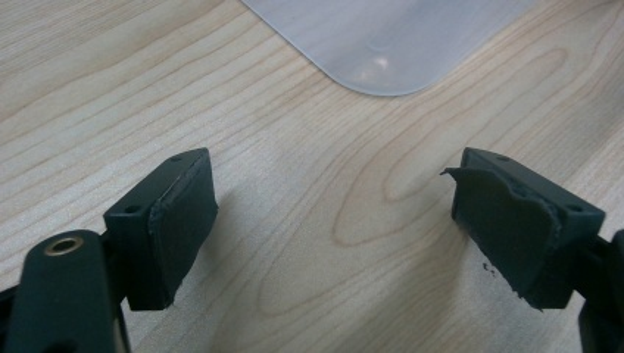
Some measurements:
Find the depth of the spot at (283, 93).
Options: 73 millimetres | 124 millimetres
124 millimetres
What distance separates the spot at (507, 116) from the camera?
Options: 218 millimetres | 121 millimetres
121 millimetres
How far away does the spot at (41, 262) sit from the point where this was shot?
Options: 58 millimetres | 118 millimetres | 29 millimetres | 238 millimetres
58 millimetres
please estimate depth for the spot at (312, 159)
Options: 80 millimetres | 56 millimetres | 40 millimetres | 113 millimetres
113 millimetres
